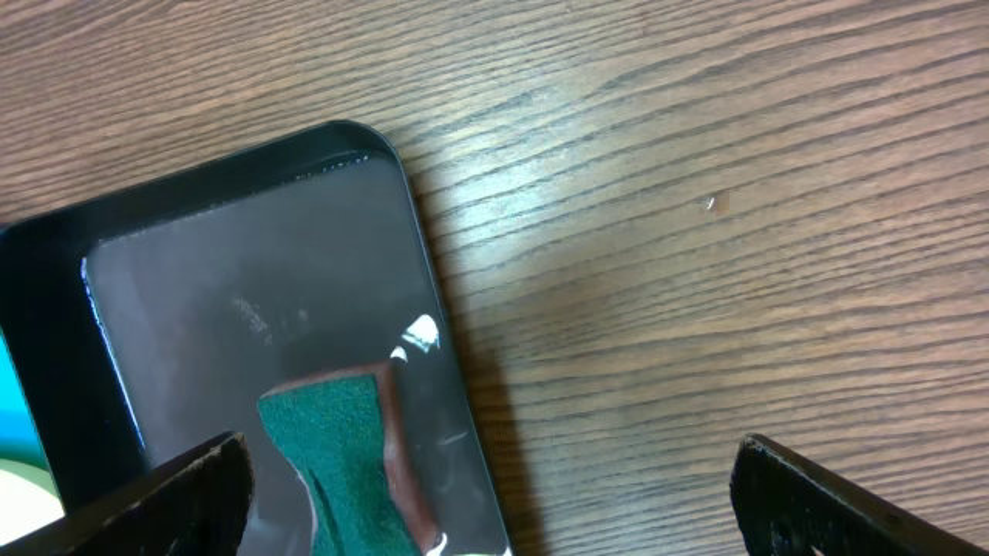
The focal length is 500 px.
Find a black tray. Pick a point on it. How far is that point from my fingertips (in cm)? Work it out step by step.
Where the fingertips would meet: at (489, 460), depth ≈ 9.5 cm
Black tray: at (235, 277), depth ≈ 24.0 cm
Ahead = object depth - fingertip depth = 24.0 - 9.5 = 14.5 cm
Right of the fingertips ≈ -12.2 cm
Down from the fingertips ≈ -3.4 cm
Distance = √(ahead² + right² + down²) = √(14.5² + (-12.2)² + (-3.4)²) = 19.3 cm
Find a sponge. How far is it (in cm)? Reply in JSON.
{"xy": [331, 419], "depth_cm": 21.2}
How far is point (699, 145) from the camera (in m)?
0.220
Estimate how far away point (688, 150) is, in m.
0.221
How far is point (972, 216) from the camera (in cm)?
21.3
